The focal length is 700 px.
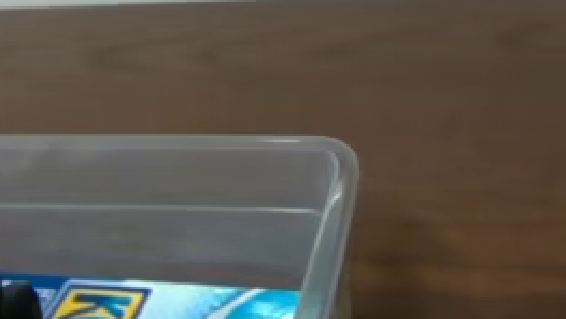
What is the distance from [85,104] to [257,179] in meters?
0.297

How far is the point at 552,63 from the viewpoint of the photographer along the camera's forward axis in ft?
1.551

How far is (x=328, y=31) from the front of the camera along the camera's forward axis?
22.59 inches

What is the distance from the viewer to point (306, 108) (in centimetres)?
48.1

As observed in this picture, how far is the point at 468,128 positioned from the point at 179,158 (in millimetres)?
212

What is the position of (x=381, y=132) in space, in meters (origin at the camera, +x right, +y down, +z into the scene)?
(0.064, -0.017, 0.441)

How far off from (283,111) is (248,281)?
192mm

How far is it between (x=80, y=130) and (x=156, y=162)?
234 millimetres

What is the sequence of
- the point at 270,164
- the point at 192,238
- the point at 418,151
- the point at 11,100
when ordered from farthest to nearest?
1. the point at 11,100
2. the point at 418,151
3. the point at 192,238
4. the point at 270,164

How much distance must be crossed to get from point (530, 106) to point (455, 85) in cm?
5.7

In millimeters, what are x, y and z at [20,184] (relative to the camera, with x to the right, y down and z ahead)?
(-109, 9, 316)

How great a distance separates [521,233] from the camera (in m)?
0.346

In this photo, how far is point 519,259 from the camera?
333 mm

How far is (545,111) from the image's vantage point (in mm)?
428

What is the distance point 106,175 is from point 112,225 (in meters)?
0.025

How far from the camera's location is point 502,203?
14.46 inches

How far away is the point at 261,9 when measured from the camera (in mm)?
628

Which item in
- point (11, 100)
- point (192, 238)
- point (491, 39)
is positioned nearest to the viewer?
point (192, 238)

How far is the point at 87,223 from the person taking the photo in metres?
0.318

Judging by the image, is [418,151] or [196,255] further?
[418,151]

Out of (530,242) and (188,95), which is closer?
(530,242)

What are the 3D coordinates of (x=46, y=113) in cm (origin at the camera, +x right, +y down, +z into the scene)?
(-16.9, -3.5, 53.8)
